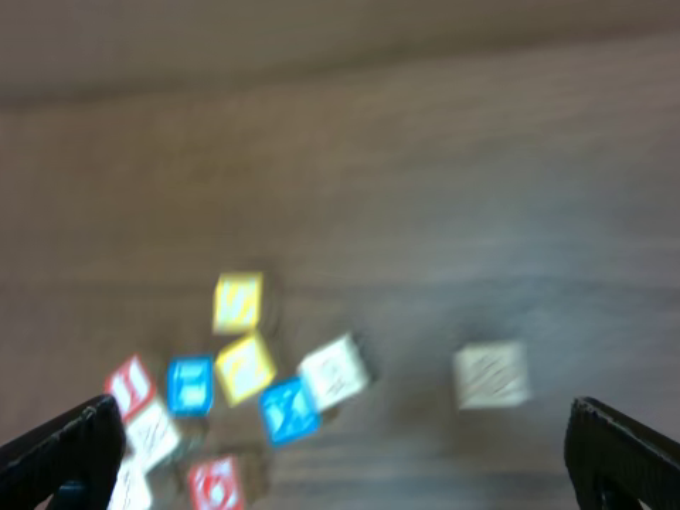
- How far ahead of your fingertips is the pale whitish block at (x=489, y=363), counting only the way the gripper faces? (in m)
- 0.129 m
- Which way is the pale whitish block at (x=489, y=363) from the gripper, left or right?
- Right
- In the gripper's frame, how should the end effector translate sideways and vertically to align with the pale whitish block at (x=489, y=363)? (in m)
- Right 0.079 m, then down 0.085 m
